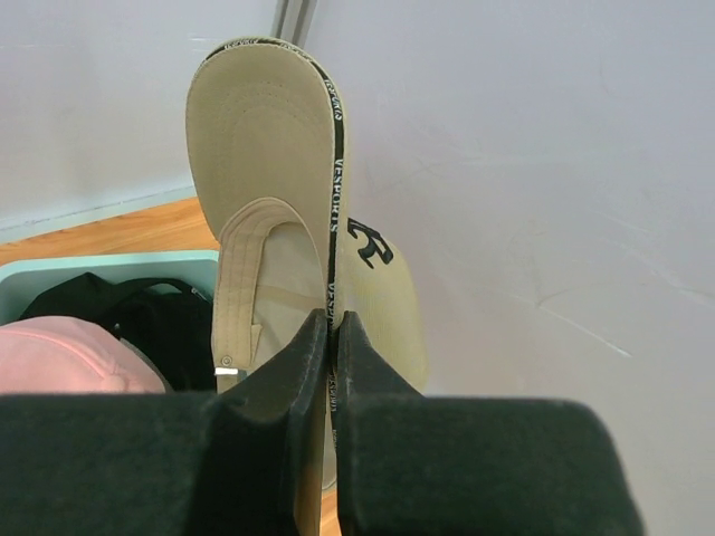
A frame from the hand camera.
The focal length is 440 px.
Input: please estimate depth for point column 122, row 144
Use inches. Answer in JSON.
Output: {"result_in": 20.9}
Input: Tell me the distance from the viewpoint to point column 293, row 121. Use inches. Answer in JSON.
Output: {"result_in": 7.2}
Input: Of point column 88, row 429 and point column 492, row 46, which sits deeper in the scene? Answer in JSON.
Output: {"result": "point column 492, row 46"}
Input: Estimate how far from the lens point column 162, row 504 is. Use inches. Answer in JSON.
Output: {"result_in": 1.1}
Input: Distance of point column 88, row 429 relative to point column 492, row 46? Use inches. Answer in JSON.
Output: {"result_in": 14.4}
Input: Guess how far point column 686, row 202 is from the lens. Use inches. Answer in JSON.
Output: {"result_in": 10.2}
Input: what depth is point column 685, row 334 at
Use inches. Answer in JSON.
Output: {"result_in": 11.2}
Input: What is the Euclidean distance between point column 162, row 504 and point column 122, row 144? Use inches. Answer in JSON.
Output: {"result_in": 23.4}
